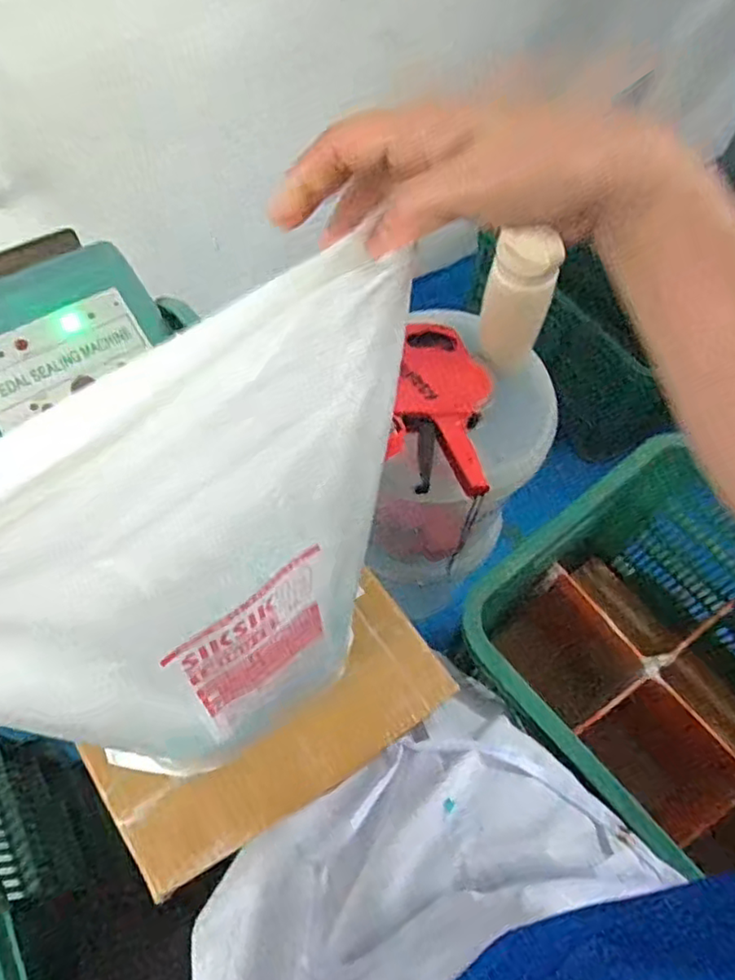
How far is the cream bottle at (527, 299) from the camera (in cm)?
65.9
